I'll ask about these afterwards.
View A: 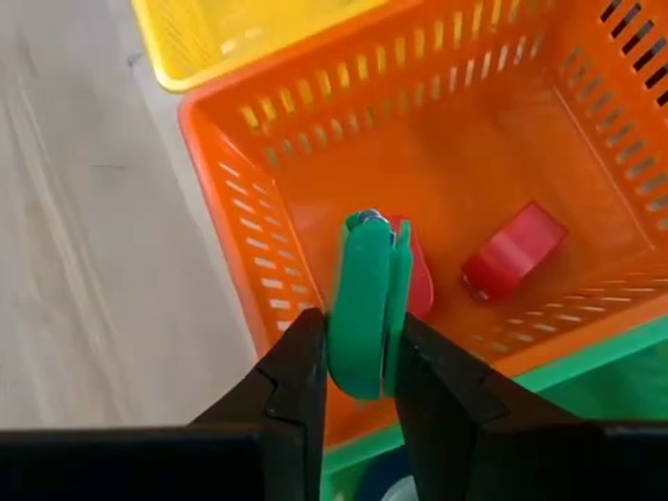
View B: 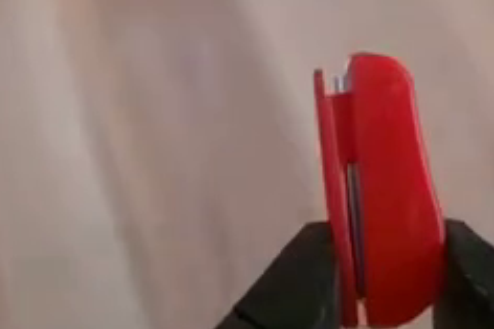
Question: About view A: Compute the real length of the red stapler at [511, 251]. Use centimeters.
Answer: 3.5

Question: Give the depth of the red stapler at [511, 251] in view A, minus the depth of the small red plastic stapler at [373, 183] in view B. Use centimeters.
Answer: 5.3

